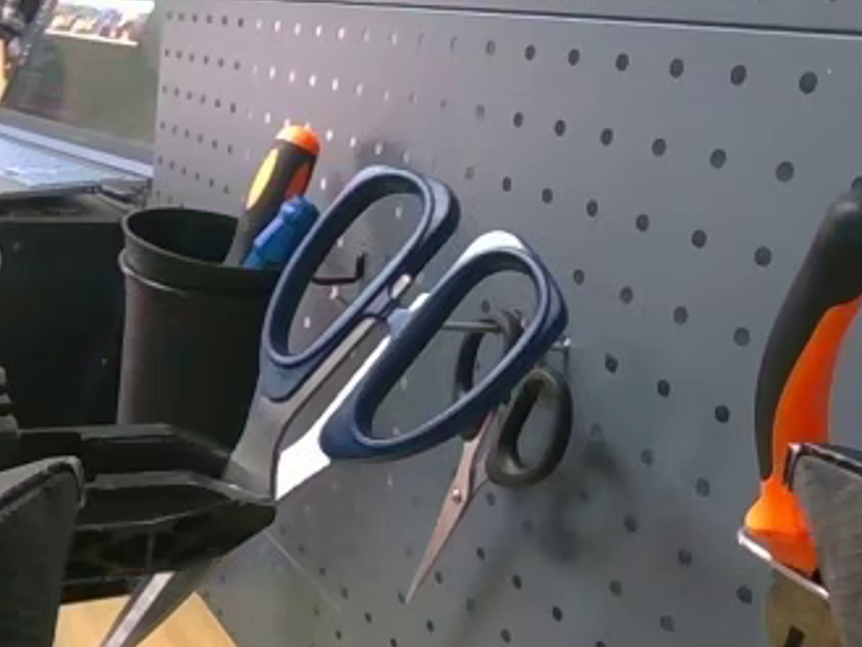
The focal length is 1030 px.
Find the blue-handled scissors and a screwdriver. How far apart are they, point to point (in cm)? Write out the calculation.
Blue-handled scissors: pixel (292, 375), depth ≈ 32.7 cm
Screwdriver: pixel (286, 171), depth ≈ 51.3 cm
Difference in the image plane ≈ 10.8 cm
Depth difference = 51.3 - 32.7 = 18.6 cm
Distance = √(difference in the image plane² + depth difference²) = √(10.8² + 18.6²) = 21.5 cm
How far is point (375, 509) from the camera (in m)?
0.49
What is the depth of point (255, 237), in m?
0.53
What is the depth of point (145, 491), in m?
0.26
